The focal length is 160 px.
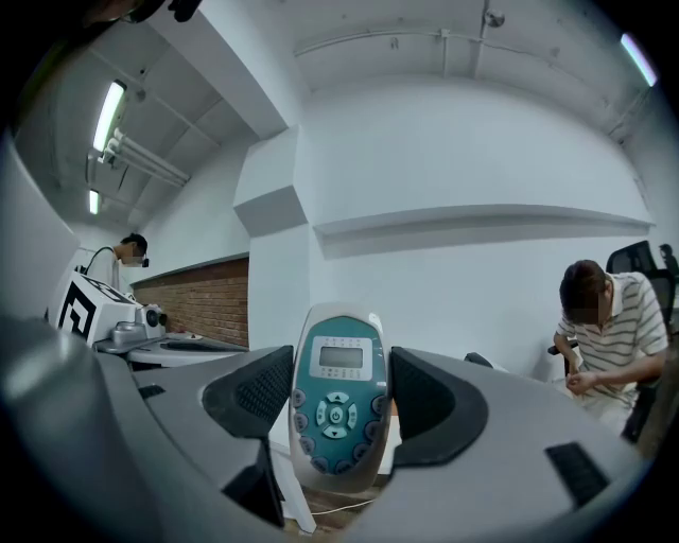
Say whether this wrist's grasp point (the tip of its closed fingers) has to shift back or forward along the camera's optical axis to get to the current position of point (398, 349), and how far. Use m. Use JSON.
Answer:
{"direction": "back", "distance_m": 0.021}

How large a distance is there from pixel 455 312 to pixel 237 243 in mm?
1428

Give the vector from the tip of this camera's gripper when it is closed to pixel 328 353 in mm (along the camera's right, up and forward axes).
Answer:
(0, 6, -22)

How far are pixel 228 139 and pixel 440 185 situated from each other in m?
2.427

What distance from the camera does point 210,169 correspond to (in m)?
1.405

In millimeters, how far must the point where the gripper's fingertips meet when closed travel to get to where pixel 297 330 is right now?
688

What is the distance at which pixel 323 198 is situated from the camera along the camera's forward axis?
2.710 feet

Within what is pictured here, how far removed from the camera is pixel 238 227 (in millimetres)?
1045

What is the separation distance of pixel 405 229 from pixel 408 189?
0.727 ft

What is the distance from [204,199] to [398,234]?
190.4cm

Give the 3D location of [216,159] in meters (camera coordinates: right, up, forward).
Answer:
(-1.494, 1.345, 1.406)

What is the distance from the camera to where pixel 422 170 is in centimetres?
70.6

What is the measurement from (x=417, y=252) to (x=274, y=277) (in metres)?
0.775

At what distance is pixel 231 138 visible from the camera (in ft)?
4.648

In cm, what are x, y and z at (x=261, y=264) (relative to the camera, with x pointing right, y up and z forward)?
(-45.1, 3.7, 85.3)

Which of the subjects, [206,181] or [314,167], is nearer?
[314,167]

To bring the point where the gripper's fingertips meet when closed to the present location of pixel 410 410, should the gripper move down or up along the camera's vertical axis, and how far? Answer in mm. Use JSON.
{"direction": "down", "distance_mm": 17}

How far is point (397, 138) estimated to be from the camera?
0.776m

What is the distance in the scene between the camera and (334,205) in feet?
2.631

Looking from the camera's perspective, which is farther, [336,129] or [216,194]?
[216,194]

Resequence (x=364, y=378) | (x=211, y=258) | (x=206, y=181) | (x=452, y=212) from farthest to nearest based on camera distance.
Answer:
(x=206, y=181) > (x=211, y=258) > (x=452, y=212) > (x=364, y=378)

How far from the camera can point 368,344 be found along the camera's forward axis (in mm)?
88

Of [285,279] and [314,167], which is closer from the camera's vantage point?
[285,279]

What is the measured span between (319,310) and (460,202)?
871 mm

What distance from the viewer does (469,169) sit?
0.635 m

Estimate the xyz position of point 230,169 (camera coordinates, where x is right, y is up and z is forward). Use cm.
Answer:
(-109.3, 101.2, 124.3)

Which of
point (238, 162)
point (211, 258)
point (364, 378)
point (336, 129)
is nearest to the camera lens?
point (364, 378)
